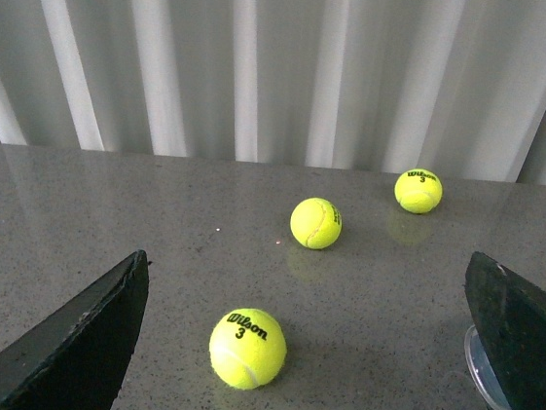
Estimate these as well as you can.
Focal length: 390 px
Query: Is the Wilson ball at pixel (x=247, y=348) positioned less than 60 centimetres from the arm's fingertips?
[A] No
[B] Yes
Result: B
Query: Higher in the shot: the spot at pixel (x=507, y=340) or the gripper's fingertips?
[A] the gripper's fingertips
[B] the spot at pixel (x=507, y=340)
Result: A
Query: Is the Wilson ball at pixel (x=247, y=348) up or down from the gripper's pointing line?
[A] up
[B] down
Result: B
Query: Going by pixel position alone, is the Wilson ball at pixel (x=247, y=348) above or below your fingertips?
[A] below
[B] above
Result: A
